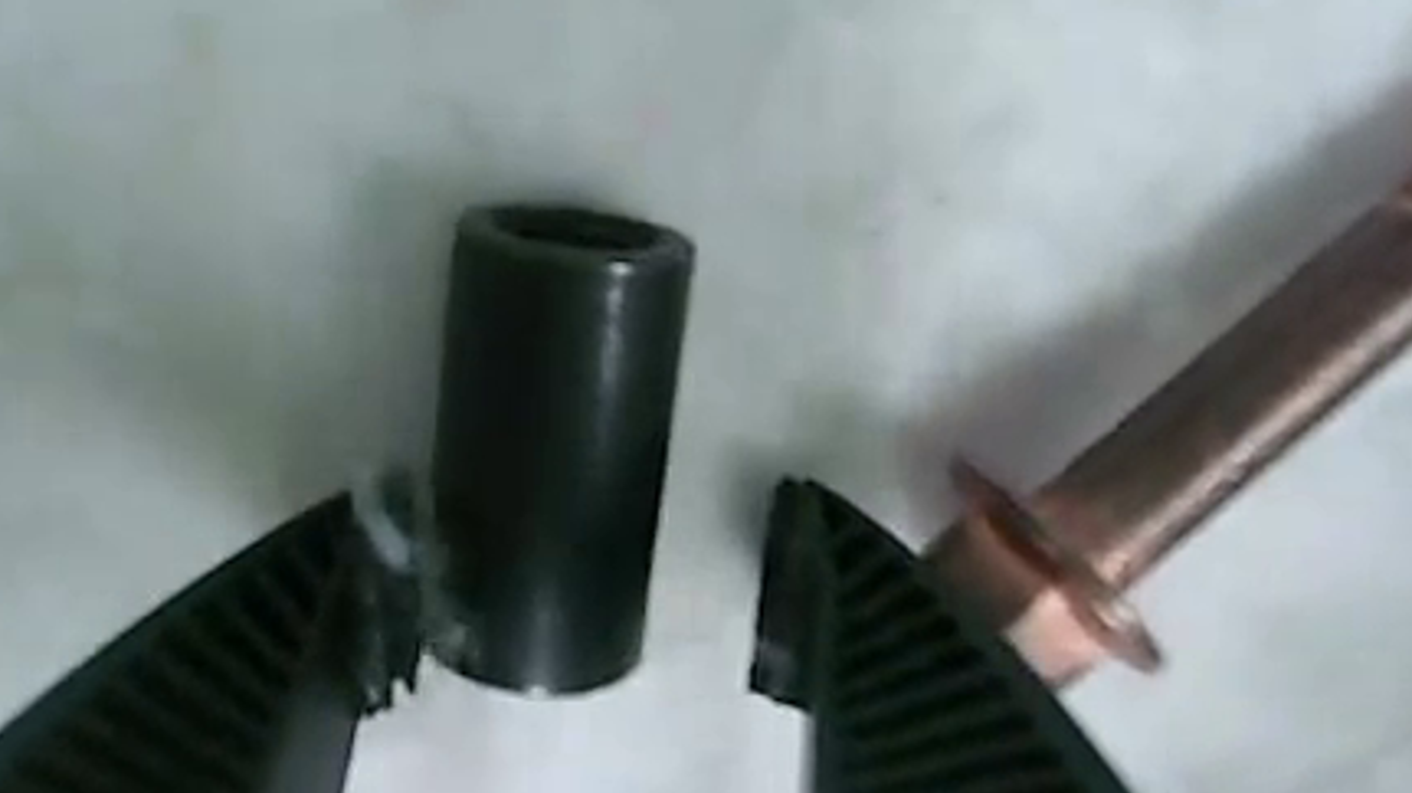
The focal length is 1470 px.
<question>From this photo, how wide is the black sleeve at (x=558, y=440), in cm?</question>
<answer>Just about 1.8 centimetres.</answer>
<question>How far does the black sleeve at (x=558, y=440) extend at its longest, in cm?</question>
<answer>About 3.8 centimetres, I think.</answer>
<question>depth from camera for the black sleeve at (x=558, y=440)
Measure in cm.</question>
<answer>Maybe 11.0 centimetres.</answer>
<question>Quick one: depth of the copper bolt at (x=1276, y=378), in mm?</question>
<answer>Somewhere near 109 millimetres.</answer>
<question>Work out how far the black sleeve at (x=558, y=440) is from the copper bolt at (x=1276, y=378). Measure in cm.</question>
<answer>Somewhere around 5.3 centimetres.</answer>
